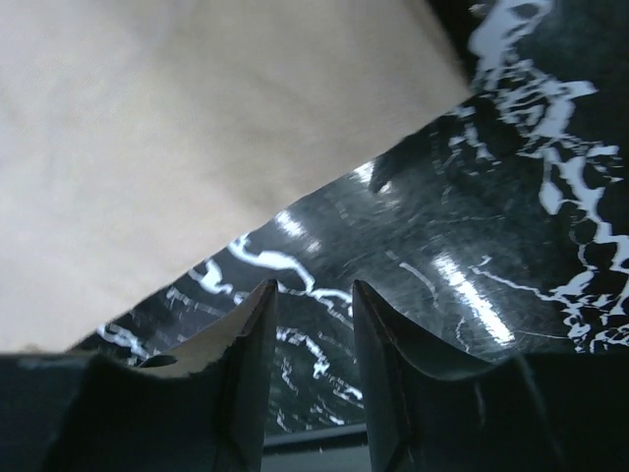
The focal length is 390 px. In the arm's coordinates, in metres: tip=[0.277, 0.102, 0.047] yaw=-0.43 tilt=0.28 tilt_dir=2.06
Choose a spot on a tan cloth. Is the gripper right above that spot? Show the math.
Tan cloth: at (164, 123)
Where the gripper would land: (333, 227)
Error right in the image ≈ -0.071 m
Error up in the image ≈ 0.047 m
Image right, in the arm's axes = (cos(yaw), sin(yaw)) = (cos(-0.43), sin(-0.43)) = (0.909, -0.417)
Image up, in the arm's axes = (-sin(yaw), cos(yaw)) = (0.417, 0.909)
Move = error right × image right + error up × image up = -0.071 × (0.909, -0.417) + 0.047 × (0.417, 0.909) = (-0.045, 0.072) m
New position = tip + move = (0.277, 0.102) + (-0.045, 0.072) = (0.232, 0.174) m
Distance to move = √((-0.045)² + 0.072²) = 0.085 m
Lined up (within 0.02 m)? 0.085 ≥ 0.02, so no
